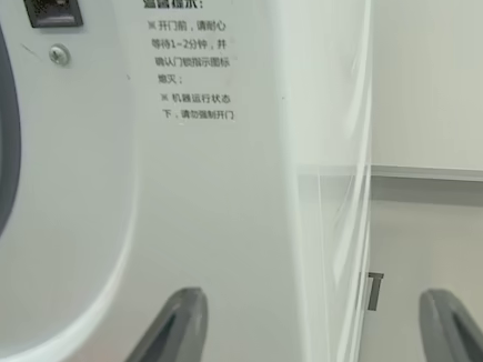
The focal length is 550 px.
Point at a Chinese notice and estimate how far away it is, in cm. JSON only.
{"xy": [189, 51], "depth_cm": 18.5}
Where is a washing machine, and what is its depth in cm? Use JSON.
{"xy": [81, 18], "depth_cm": 20.2}
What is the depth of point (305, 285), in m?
0.249
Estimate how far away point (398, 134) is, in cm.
81.5
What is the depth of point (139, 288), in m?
0.259
